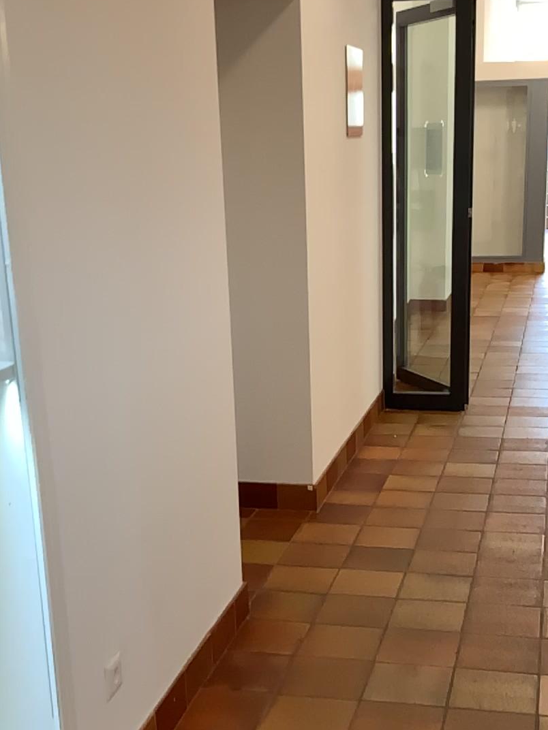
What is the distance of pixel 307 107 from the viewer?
4.57m

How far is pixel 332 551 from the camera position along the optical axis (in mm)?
4237

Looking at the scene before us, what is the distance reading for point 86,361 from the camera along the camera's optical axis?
251 cm

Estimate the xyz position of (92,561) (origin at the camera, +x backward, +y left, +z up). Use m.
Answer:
(-2.55, 0.42, -0.46)

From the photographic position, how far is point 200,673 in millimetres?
3261

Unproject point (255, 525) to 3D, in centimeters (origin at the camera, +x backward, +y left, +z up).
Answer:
(-453, 8, -67)

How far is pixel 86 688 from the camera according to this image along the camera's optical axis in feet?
8.30

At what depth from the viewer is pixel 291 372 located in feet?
15.3

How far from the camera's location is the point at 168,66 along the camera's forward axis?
2938 mm

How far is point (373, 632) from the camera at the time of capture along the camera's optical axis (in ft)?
11.5

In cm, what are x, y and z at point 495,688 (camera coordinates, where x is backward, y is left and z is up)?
(-310, -65, -95)

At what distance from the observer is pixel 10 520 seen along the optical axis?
2.29 meters

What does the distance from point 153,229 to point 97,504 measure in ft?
2.45

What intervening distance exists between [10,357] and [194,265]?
1.08 metres
